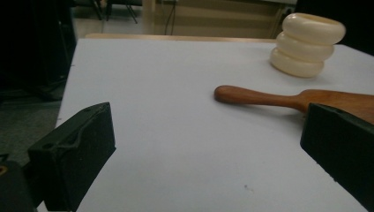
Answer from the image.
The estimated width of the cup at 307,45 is 3.9 inches.
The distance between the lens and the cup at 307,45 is 13.4 inches.
